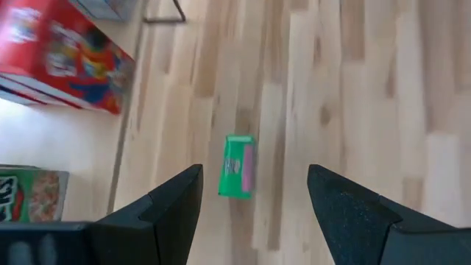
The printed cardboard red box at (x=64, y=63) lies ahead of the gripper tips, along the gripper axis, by 0.12m.
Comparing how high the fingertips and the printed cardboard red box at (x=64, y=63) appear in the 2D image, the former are lower.
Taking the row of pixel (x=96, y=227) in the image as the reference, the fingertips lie above it.
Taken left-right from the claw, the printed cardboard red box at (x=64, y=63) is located 0.16m to the left.
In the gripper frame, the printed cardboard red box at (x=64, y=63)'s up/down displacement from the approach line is 0.04m up.
